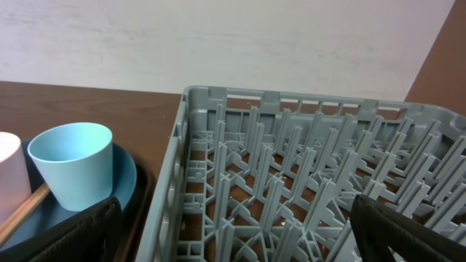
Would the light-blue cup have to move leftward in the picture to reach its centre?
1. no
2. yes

1

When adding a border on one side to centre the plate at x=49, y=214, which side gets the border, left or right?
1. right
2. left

2

